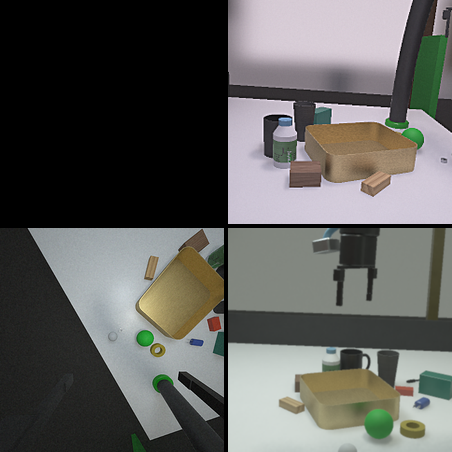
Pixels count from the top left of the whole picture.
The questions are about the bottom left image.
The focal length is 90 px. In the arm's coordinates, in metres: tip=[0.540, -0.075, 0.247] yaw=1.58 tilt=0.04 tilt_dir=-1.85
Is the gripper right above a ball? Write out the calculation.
Ball: at (112, 336)
Spot straight below the gripper: (117, 334)
Gap right in the image ≈ -0.022 m
Gap up in the image ≈ -0.004 m
Image right, in the arm's axes = (cos(yaw), sin(yaw)) = (cos(1.58), sin(1.58)) = (-0.009, 1.000)
Image up, in the arm's axes = (-sin(yaw), cos(yaw)) = (-1.000, -0.009)
Move = gap right · image right + gap up · image up = -0.022 · (-0.009, 1.000) + (-0.004) · (-1.000, -0.009) = (0.004, -0.022) m
Goal = tip + move = (0.540, -0.075) + (0.004, -0.022) = (0.544, -0.097) m
Distance to move = √(0.004² + (-0.022)²) = 0.022 m
Lined up (within 0.02 m)? 0.022 ≥ 0.02, so no
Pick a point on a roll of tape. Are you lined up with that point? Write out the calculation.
Roll of tape: at (161, 351)
Spot straight below the gripper: (117, 334)
Gap right in the image ≈ 0.187 m
Gap up in the image ≈ -0.078 m
Image right, in the arm's axes = (cos(yaw), sin(yaw)) = (cos(1.58), sin(1.58)) = (-0.009, 1.000)
Image up, in the arm's axes = (-sin(yaw), cos(yaw)) = (-1.000, -0.009)
Move = gap right · image right + gap up · image up = 0.187 · (-0.009, 1.000) + (-0.078) · (-1.000, -0.009) = (0.076, 0.188) m
Goal = tip + move = (0.540, -0.075) + (0.076, 0.188) = (0.616, 0.113) m
Distance to move = √(0.076² + 0.188²) = 0.203 m
Lined up (within 0.02 m)? 0.203 ≥ 0.02, so no
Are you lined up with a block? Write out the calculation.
Block: at (151, 268)
Spot straight below the gripper: (117, 334)
Gap right in the image ≈ 0.122 m
Gap up in the image ≈ 0.243 m
Image right, in the arm's axes = (cos(yaw), sin(yaw)) = (cos(1.58), sin(1.58)) = (-0.009, 1.000)
Image up, in the arm's axes = (-sin(yaw), cos(yaw)) = (-1.000, -0.009)
Move = gap right · image right + gap up · image up = 0.122 · (-0.009, 1.000) + 0.243 · (-1.000, -0.009) = (-0.244, 0.120) m
Goal = tip + move = (0.540, -0.075) + (-0.244, 0.120) = (0.296, 0.045) m
Distance to move = √((-0.244)² + 0.120²) = 0.272 m
Lined up (within 0.02 m)? 0.272 ≥ 0.02, so no
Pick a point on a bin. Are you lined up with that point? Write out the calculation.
Bin: at (181, 294)
Spot straight below the gripper: (117, 334)
Gap right in the image ≈ 0.253 m
Gap up in the image ≈ 0.154 m
Image right, in the arm's axes = (cos(yaw), sin(yaw)) = (cos(1.58), sin(1.58)) = (-0.009, 1.000)
Image up, in the arm's axes = (-sin(yaw), cos(yaw)) = (-1.000, -0.009)
Move = gap right · image right + gap up · image up = 0.253 · (-0.009, 1.000) + 0.154 · (-1.000, -0.009) = (-0.156, 0.252) m
Goal = tip + move = (0.540, -0.075) + (-0.156, 0.252) = (0.384, 0.177) m
Distance to move = √((-0.156)² + 0.252²) = 0.296 m
Lined up (within 0.02 m)? 0.296 ≥ 0.02, so no
